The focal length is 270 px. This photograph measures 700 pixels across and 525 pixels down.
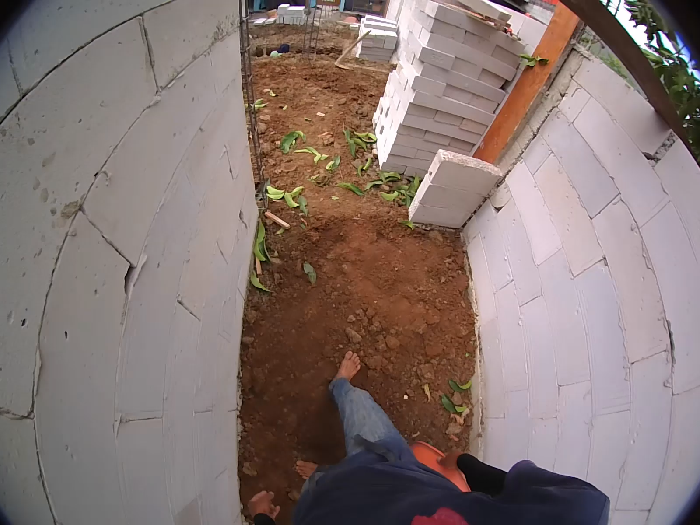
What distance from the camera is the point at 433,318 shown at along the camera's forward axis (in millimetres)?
1435

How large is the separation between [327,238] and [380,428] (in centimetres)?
115.2

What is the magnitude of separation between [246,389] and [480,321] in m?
1.343

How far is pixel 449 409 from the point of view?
1.266 m

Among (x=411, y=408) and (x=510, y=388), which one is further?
(x=411, y=408)

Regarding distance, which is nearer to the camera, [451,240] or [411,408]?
[411,408]

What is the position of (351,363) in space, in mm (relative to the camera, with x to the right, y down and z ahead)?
(9, 491, 1243)

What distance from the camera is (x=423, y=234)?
5.584 ft

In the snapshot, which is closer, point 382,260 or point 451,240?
point 382,260

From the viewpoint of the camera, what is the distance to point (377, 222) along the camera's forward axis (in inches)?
65.81

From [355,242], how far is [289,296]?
0.520m

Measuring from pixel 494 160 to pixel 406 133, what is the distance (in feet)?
1.845

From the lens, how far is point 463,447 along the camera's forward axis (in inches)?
44.66

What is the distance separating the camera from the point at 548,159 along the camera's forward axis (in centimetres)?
92.0

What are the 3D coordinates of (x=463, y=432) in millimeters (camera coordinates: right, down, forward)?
(659, 947, 1199)

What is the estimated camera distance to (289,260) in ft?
4.769

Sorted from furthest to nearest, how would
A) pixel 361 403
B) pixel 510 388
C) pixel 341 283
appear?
pixel 341 283, pixel 510 388, pixel 361 403

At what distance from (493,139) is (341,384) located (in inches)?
61.84

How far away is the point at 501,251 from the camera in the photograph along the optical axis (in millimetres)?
1316

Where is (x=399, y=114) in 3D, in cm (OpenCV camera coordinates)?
(30.9, -92.4, 147.4)

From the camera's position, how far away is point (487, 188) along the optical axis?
1379 millimetres

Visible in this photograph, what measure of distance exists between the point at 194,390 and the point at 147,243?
458 mm

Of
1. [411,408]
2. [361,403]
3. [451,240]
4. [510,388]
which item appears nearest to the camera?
[361,403]
